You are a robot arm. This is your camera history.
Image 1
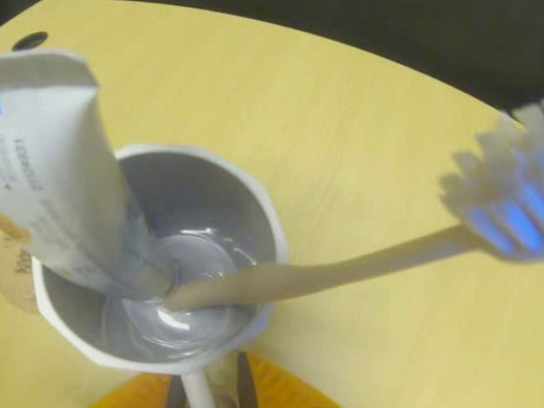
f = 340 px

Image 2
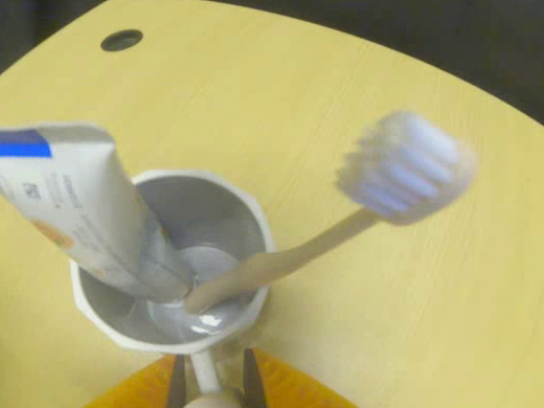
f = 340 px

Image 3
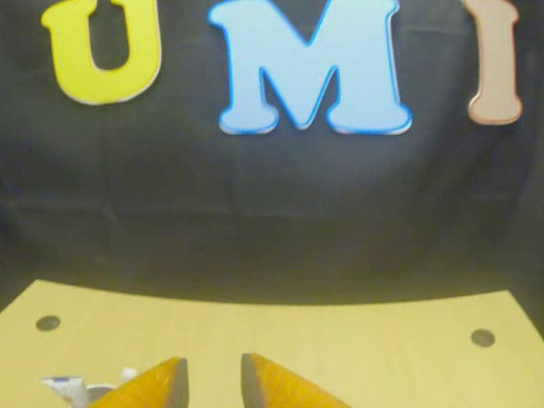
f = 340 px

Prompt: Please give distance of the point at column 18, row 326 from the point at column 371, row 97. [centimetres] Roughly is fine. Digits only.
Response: 88

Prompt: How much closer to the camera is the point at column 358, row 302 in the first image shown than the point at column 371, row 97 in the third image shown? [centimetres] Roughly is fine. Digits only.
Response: 34

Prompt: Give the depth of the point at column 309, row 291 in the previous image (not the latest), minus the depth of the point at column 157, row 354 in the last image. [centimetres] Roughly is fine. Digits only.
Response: -28

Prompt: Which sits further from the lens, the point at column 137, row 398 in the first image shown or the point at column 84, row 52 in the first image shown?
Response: point at column 84, row 52 in the first image shown

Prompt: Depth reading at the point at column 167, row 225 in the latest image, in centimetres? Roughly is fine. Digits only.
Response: 70

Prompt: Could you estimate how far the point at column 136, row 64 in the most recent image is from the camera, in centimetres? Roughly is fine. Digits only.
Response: 56

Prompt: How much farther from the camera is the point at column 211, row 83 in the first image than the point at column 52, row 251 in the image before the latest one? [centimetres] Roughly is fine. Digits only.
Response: 8

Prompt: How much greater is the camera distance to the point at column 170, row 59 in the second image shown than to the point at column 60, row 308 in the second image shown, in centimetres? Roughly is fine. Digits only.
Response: 13

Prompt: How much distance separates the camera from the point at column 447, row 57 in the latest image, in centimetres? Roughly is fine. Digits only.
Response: 51

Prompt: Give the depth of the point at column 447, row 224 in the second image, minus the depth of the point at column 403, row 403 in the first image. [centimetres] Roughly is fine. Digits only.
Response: 8

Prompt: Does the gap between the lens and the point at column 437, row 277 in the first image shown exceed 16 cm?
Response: yes

